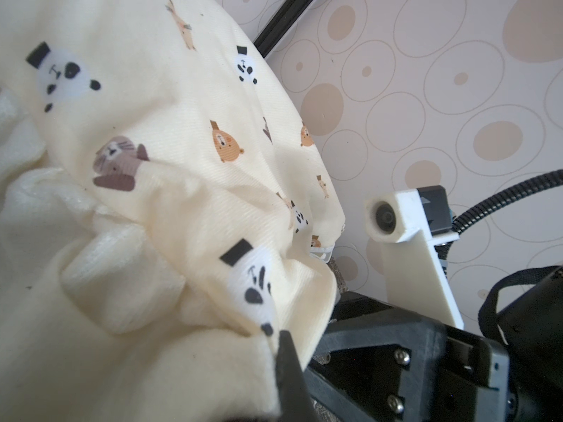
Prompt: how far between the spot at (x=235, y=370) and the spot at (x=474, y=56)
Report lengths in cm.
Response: Around 54.2 cm.

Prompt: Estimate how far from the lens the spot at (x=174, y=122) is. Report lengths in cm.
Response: Around 11.6 cm.

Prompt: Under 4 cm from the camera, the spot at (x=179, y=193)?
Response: No.

